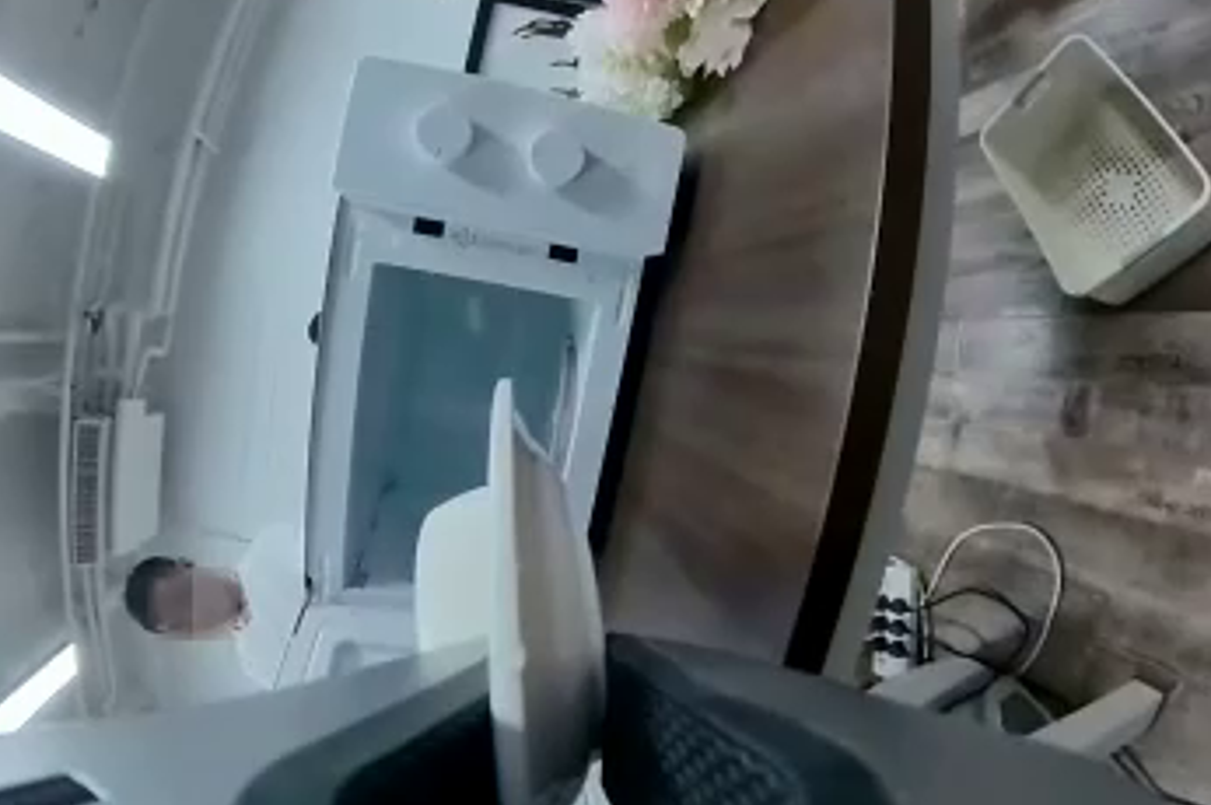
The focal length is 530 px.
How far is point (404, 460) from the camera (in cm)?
64.0
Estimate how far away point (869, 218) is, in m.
0.205
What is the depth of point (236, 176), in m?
3.070
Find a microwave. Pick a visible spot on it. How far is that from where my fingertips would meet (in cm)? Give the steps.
Where the fingertips would meet: pixel (565, 634), depth ≈ 10.7 cm
Microwave: pixel (505, 218), depth ≈ 36.4 cm
Ahead = object depth - fingertip depth = 36.4 - 10.7 = 25.7 cm
Right of the fingertips ≈ -5.9 cm
Down from the fingertips ≈ -17.2 cm
Distance = sqrt(ahead^2 + right^2 + down^2) = sqrt(25.7^2 + (-5.9)^2 + (-17.2)^2) = 31.5 cm
